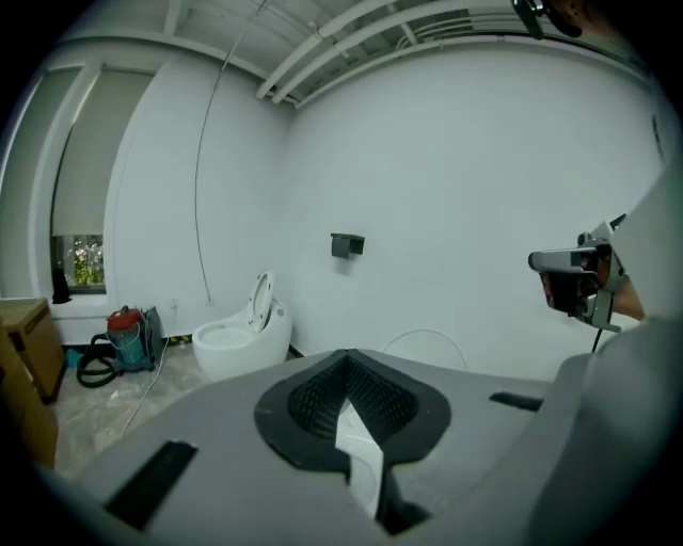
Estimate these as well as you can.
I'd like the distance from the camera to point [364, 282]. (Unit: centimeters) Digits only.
91.2

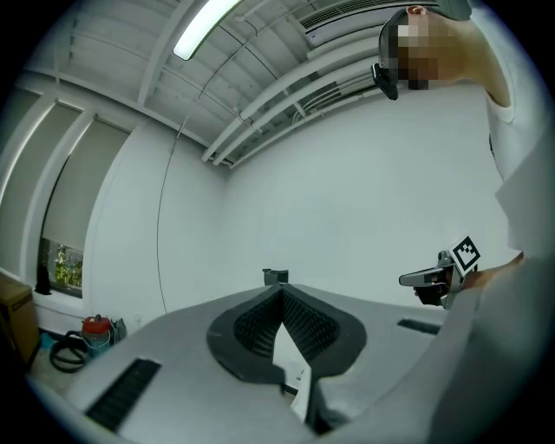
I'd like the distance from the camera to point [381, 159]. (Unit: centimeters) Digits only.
72.0

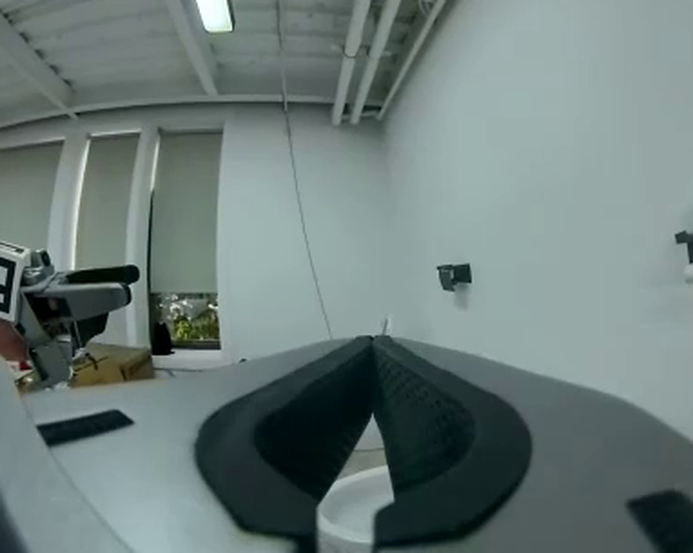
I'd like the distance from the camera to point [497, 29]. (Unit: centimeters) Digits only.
74.4

